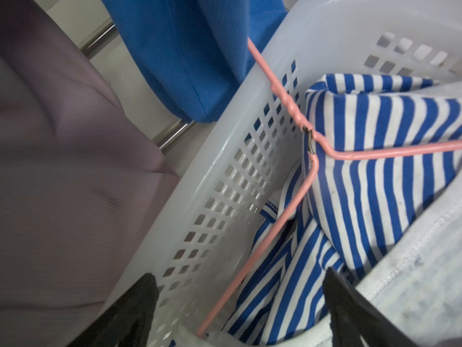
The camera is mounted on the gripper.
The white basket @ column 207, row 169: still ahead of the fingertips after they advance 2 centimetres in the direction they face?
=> yep
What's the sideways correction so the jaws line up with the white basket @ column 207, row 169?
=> 1.9 centimetres to the left
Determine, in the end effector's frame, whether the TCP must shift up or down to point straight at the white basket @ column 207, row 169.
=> up
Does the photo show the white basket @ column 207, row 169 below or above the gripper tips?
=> above
